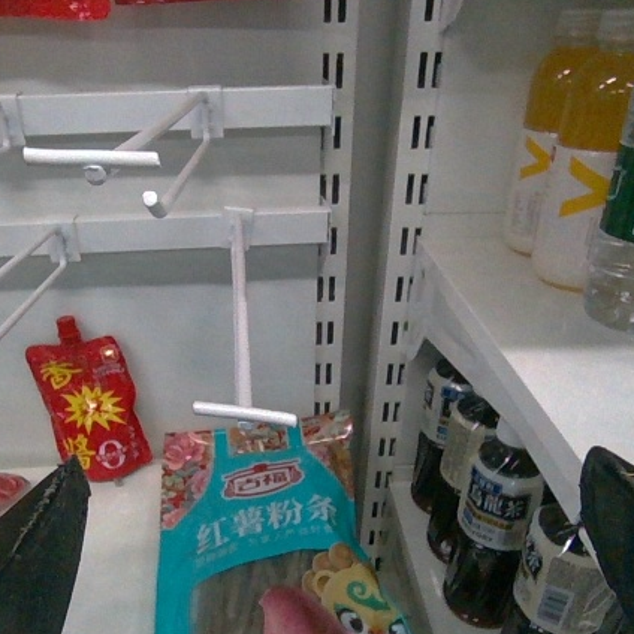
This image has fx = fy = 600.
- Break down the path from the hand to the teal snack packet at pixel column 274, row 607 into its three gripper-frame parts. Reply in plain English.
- Approximately 0.9 cm to the left, 30.8 cm down and 20.4 cm forward.
